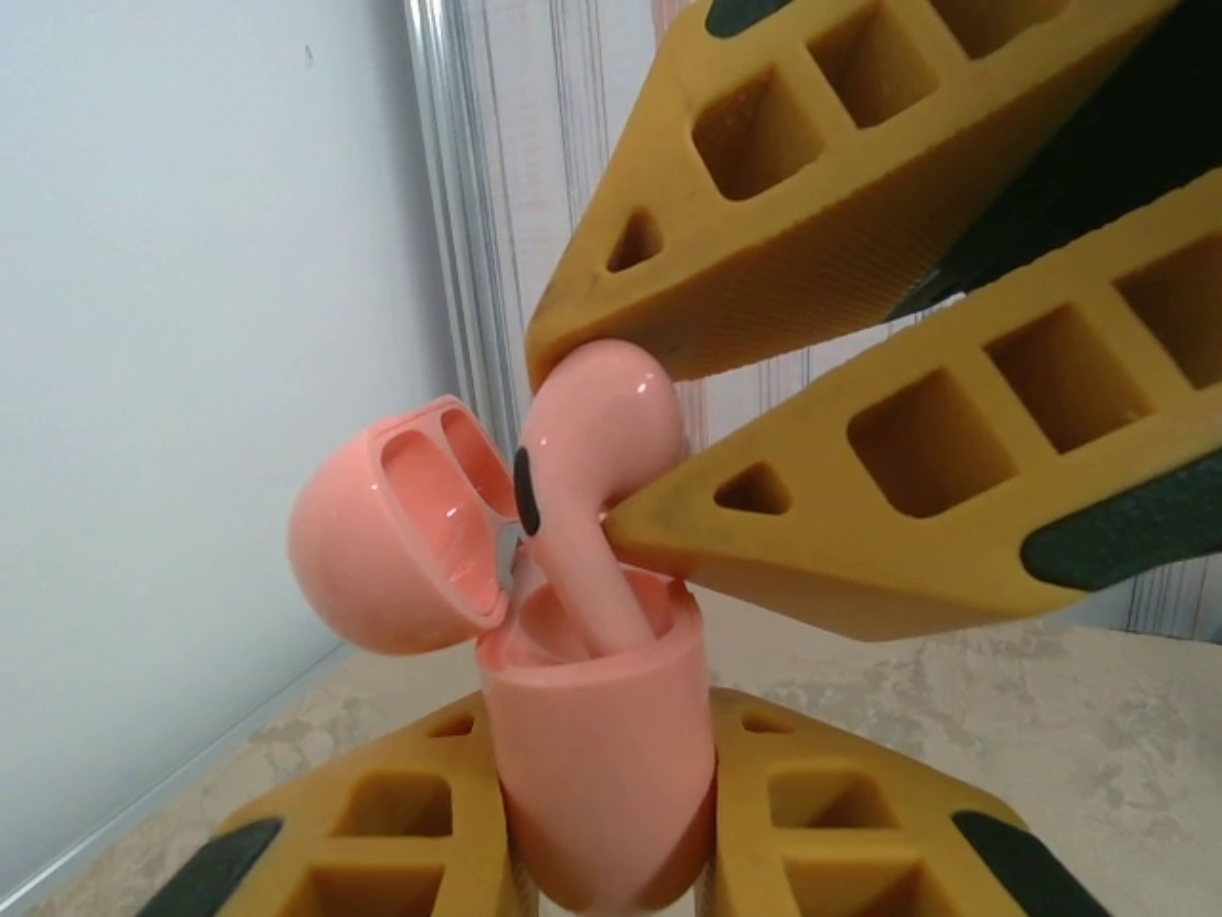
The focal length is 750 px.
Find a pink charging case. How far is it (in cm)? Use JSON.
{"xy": [600, 740], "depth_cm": 6.0}
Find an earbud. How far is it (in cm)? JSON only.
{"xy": [604, 421], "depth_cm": 6.6}
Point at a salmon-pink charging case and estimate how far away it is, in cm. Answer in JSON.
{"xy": [396, 524], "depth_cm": 5.8}
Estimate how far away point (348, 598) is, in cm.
6.1
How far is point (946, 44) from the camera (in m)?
0.064
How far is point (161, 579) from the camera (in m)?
0.605
